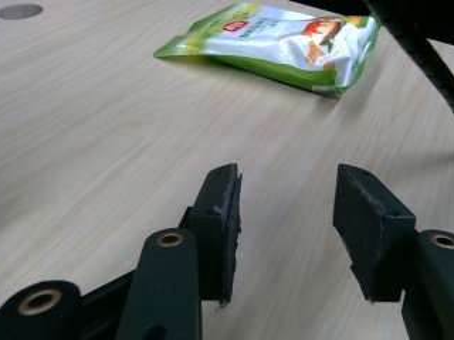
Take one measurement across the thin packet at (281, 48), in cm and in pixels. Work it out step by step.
Real size ≈ 19.5 cm
Edges: (175, 37), (364, 58)
Apparent size = sqrt((364 - 175)^2 + (58 - 37)^2) = 190 px
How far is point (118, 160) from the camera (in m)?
0.222
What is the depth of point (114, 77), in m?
0.291
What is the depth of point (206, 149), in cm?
23.6
